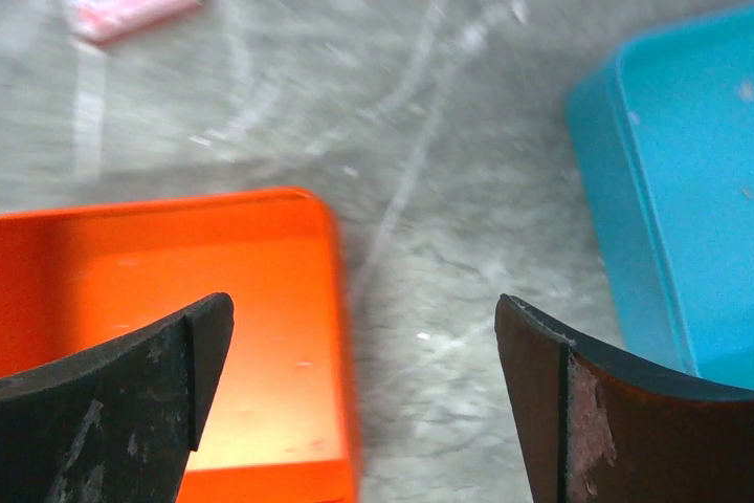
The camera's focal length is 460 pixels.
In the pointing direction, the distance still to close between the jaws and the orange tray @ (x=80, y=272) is 0.084 meters.
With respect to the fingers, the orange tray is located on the left.
